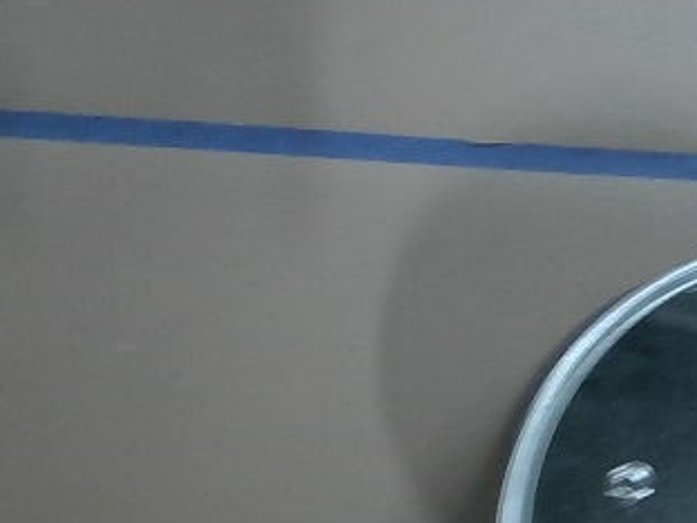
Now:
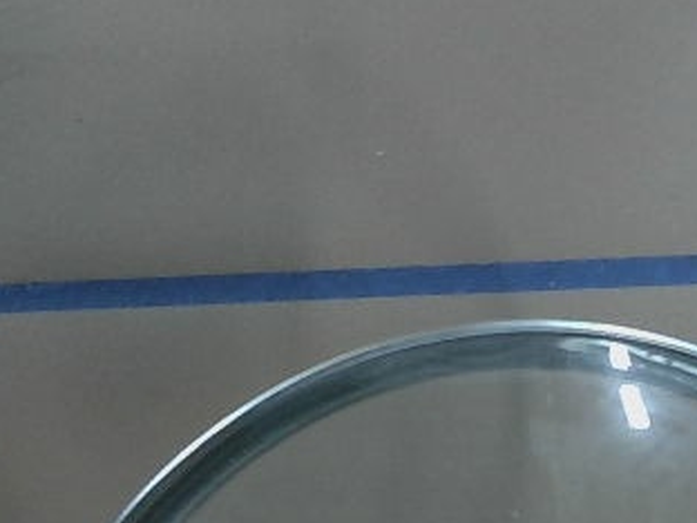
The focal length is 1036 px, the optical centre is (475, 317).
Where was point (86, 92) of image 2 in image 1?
out of view
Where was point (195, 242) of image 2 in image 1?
out of view
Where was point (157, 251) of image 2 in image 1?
out of view
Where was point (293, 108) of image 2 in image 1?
out of view
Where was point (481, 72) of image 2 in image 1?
out of view
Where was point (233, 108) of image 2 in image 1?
out of view
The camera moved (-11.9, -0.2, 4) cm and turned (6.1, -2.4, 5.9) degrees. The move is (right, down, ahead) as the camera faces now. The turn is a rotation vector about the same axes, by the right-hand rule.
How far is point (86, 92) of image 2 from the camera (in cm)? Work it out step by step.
In image 1: out of view, so can't triangulate
Depth ≈ 34.7 cm
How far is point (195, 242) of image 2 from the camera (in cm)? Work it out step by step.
In image 1: out of view, so can't triangulate
Depth ≈ 34.4 cm
